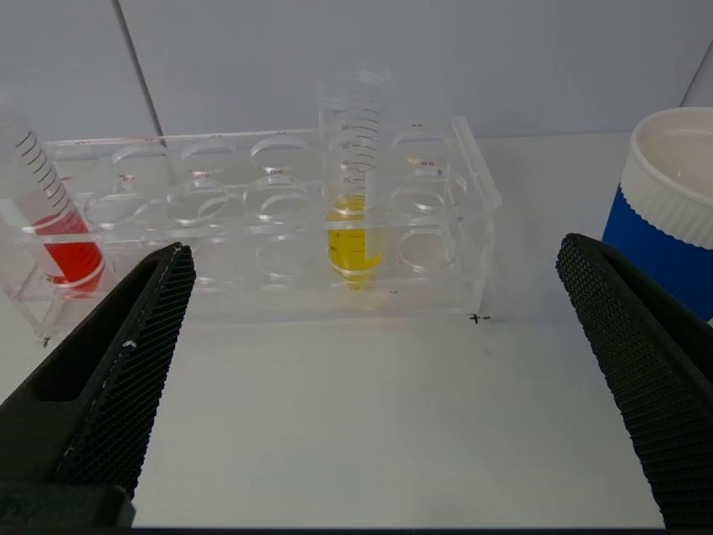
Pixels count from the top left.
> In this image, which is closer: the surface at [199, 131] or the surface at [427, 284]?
surface at [427, 284]
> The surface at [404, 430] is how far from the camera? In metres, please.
0.21
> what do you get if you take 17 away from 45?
28
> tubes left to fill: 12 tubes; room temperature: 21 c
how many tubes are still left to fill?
there are 12 tubes left to fill.
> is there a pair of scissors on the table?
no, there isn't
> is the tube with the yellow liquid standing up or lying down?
it's standing upright in the rack.
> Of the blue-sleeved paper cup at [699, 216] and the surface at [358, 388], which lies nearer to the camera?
blue-sleeved paper cup at [699, 216]
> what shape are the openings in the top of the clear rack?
round
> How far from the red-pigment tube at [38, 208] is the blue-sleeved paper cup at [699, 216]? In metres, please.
0.27
